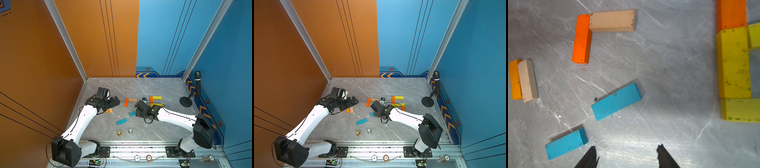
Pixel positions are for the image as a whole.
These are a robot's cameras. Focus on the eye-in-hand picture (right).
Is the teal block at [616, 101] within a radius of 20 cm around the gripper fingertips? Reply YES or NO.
YES.
